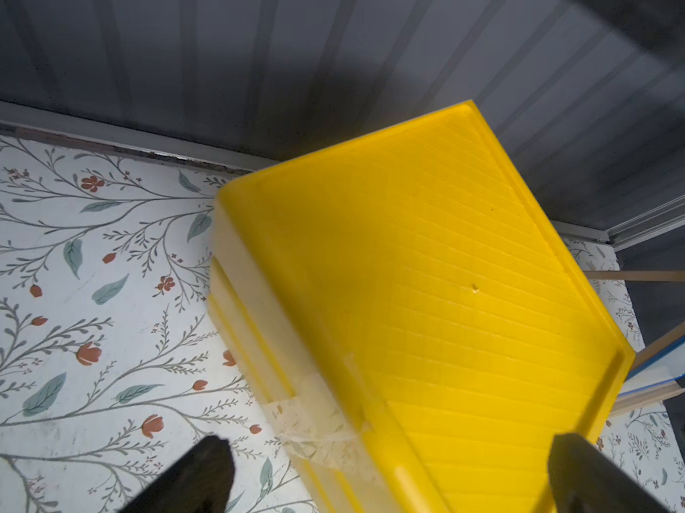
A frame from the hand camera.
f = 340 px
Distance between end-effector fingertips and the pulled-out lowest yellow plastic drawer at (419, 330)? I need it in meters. 0.068 metres
